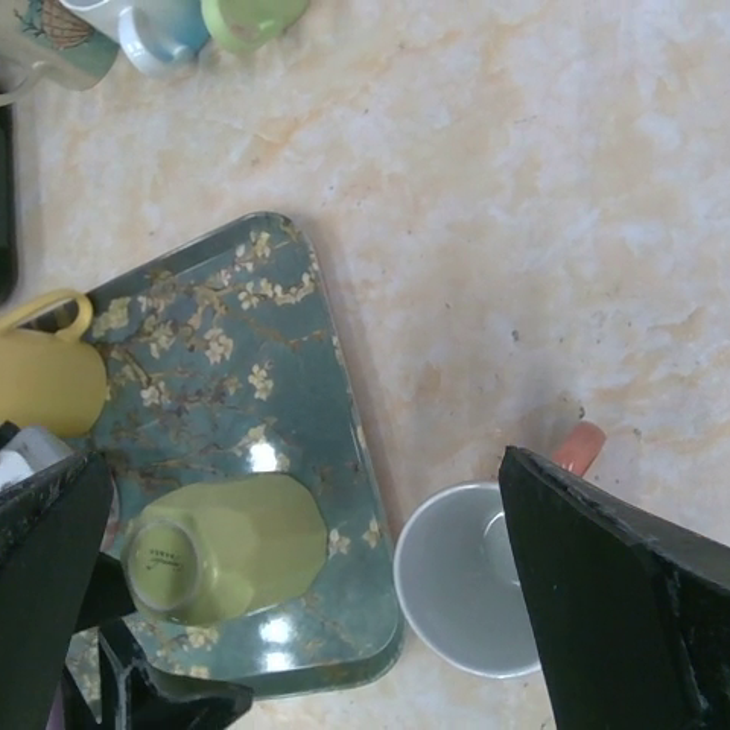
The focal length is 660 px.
If each half of the frame held a separate inventory, which half's inventory, right or left, would contain the yellow mug?
left
If this photo were printed on thin paper and viewed from the back against a light, which side would the yellow mug be on, left or right?
right
